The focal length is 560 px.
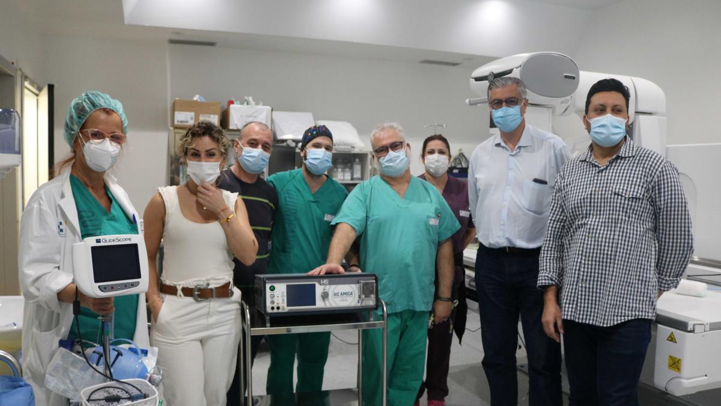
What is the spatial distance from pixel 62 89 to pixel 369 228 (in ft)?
13.5

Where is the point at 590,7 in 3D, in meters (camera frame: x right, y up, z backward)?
(2.45, 2.08, -5.95)

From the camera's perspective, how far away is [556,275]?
2.09m

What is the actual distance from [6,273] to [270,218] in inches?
95.7

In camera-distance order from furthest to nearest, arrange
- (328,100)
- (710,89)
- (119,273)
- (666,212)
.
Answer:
(328,100) > (710,89) > (666,212) > (119,273)

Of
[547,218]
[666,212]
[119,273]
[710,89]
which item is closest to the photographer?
[119,273]

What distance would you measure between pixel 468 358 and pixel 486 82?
2.16 m

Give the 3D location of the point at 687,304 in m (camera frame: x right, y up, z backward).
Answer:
(1.36, -0.42, -2.32)

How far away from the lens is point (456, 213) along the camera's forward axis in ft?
9.90

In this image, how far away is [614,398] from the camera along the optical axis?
74.9 inches

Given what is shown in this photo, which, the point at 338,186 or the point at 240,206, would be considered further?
the point at 338,186

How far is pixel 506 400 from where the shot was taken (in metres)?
2.49

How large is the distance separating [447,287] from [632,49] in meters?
4.24

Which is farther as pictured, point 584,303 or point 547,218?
point 547,218

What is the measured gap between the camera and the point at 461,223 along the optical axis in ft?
9.89

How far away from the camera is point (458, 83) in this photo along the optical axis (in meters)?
6.45

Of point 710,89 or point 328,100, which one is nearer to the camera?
point 710,89

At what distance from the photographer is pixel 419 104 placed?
6.30 meters

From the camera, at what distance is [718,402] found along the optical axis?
3145 millimetres

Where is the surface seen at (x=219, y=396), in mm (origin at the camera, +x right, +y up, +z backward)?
(-510, -696, -2016)

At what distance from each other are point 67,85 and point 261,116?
6.13 feet

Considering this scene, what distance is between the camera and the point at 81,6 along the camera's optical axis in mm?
4004

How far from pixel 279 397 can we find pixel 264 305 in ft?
2.34
